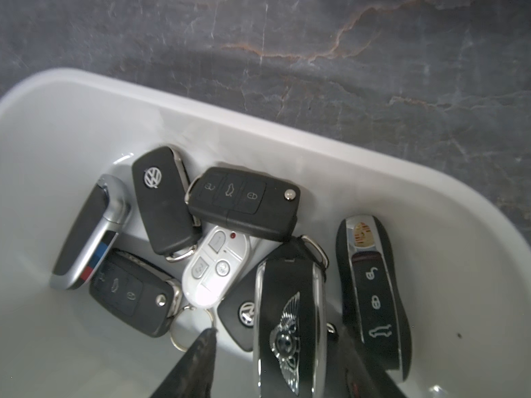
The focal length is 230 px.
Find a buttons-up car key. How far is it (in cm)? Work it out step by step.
Location: (374, 311)
Opposite edges: (343, 306), (399, 294)
Size in the image = √((399 - 343)² + (306 - 294)²) = 57 px
True size ≈ 2.8 cm
Distance from the camera = focal length · true size / size in the image = 230 · 2.8 / 57 = 11.3 cm
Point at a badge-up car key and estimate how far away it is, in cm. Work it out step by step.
Location: (102, 218)
Opposite edges: (72, 225), (110, 247)
Size in the image = √((110 - 72)² + (247 - 225)²) = 44 px
True size ≈ 2.9 cm
Distance from the camera = focal length · true size / size in the image = 230 · 2.9 / 44 = 15.2 cm
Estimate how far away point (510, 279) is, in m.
0.071
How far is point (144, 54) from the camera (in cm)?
18.2
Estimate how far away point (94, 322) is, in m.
0.165
